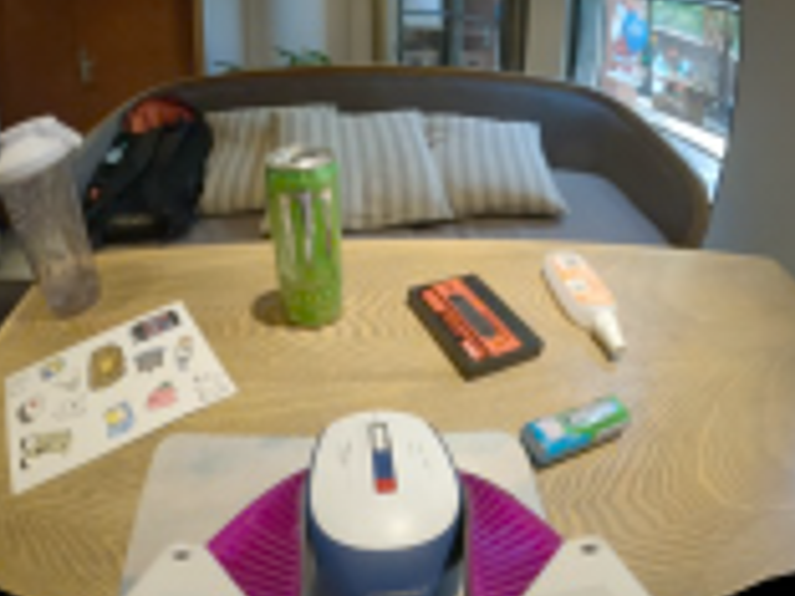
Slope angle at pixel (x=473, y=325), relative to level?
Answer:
About 2 deg
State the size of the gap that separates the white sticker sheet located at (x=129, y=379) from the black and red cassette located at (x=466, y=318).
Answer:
About 17 cm
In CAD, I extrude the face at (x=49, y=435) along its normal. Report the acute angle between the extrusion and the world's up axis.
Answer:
About 0 deg
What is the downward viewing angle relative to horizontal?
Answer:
About 36 deg
